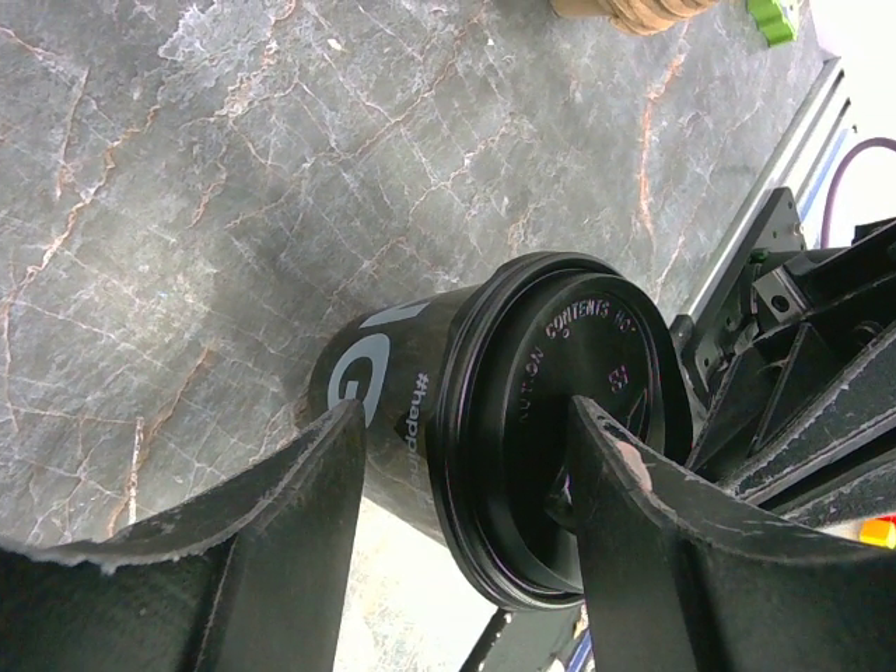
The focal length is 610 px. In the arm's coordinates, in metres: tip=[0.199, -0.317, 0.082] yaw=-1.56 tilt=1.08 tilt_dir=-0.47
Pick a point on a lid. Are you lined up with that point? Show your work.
Lid: at (559, 343)
Spot straight below the gripper: (462, 413)
Error right in the picture ≈ 0.011 m
Error up in the picture ≈ 0.017 m
Picture right, in the arm's axes = (cos(yaw), sin(yaw)) = (cos(-1.56), sin(-1.56)) = (0.011, -1.000)
Picture up, in the arm's axes = (-sin(yaw), cos(yaw)) = (1.000, 0.011)
Move = error right * picture right + error up * picture up = 0.011 * (0.011, -1.000) + 0.017 * (1.000, 0.011) = (0.017, -0.011) m
New position = tip + move = (0.199, -0.317) + (0.017, -0.011) = (0.216, -0.328) m
Distance to move = sqrt(0.017^2 + (-0.011)^2) = 0.02025 m
Lined up (within 0.02 m)? 0.02025 >= 0.02, so no
